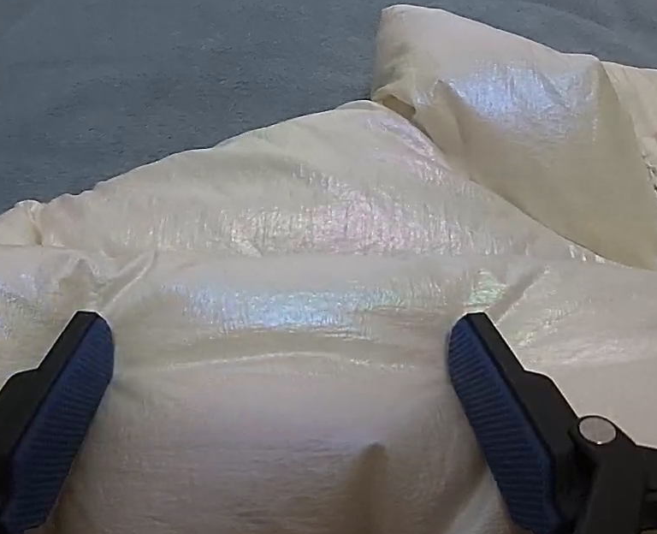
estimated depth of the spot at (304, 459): 92 millimeters.
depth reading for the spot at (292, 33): 258 millimeters.
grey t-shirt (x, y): Not in frame.
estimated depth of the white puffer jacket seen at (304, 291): 115 millimeters.
